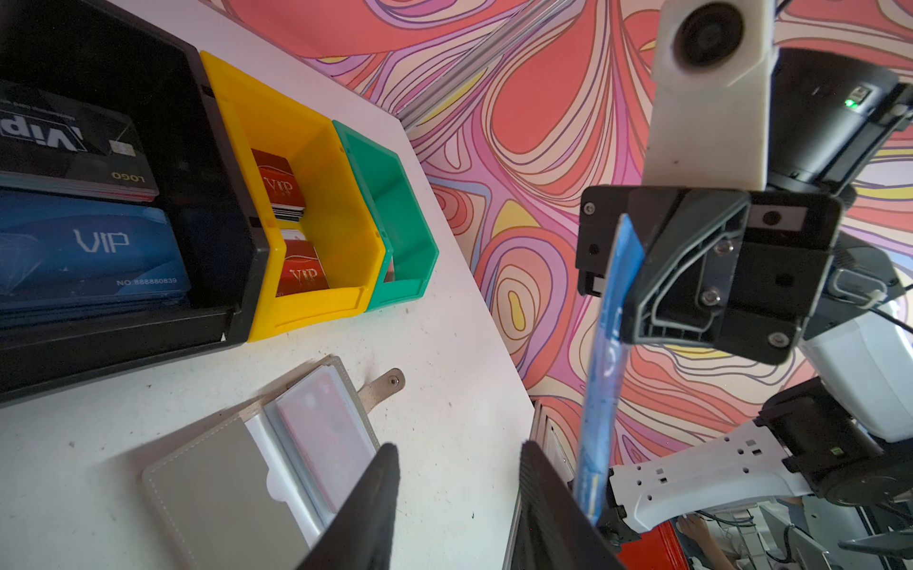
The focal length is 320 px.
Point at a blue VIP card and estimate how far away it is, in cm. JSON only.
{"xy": [83, 252], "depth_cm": 16.8}
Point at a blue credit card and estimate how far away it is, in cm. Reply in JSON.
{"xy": [626, 258], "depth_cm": 9.8}
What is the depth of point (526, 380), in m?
0.792
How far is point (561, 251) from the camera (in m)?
0.723
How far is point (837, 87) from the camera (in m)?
0.156
